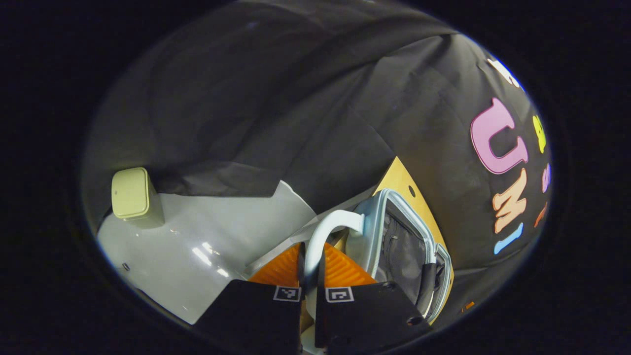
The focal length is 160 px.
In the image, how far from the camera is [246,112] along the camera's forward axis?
42.3 cm

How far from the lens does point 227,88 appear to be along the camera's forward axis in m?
0.293

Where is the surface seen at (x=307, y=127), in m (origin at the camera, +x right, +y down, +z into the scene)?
(-0.038, -0.266, 0.655)

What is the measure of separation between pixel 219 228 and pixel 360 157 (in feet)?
2.940

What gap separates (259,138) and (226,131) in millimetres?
152

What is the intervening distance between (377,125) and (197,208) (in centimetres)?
107.9

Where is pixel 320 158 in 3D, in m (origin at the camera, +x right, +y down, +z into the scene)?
(0.026, -0.144, 0.864)

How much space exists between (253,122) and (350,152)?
0.481 metres

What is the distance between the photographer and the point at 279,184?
111.4cm

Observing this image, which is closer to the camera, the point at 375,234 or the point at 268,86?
the point at 375,234

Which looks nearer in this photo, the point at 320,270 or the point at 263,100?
the point at 320,270

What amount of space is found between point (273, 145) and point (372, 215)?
1.947 ft

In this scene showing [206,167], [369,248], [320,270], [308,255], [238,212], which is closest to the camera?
[320,270]

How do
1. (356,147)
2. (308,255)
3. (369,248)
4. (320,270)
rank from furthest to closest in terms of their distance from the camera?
(356,147) > (369,248) > (308,255) > (320,270)

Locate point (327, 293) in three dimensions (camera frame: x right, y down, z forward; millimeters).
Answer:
(6, 64, 61)

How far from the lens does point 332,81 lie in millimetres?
462

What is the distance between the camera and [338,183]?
2.921ft

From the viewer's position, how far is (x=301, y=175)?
100.8 centimetres

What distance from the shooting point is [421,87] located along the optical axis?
431 millimetres

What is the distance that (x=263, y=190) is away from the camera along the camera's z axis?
0.936m

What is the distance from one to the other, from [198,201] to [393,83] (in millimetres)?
1212

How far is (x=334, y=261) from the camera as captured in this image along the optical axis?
10.2cm
